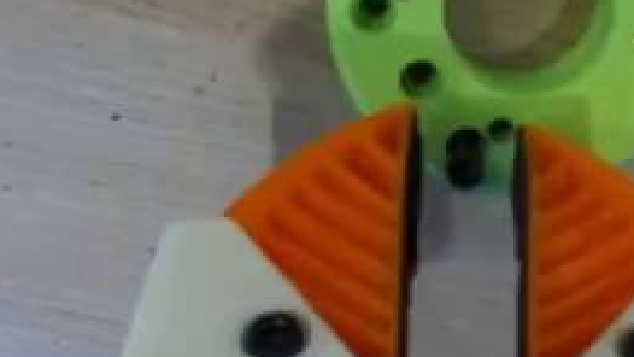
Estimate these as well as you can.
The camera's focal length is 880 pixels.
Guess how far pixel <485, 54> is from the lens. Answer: 211 millimetres
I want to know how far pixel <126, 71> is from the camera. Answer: 222 millimetres
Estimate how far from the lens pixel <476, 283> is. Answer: 234 millimetres
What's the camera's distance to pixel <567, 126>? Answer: 198 millimetres
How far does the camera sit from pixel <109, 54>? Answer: 221 millimetres
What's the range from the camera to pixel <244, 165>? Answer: 227 millimetres
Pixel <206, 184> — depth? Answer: 230 millimetres
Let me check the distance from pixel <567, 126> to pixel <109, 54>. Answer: 111 millimetres
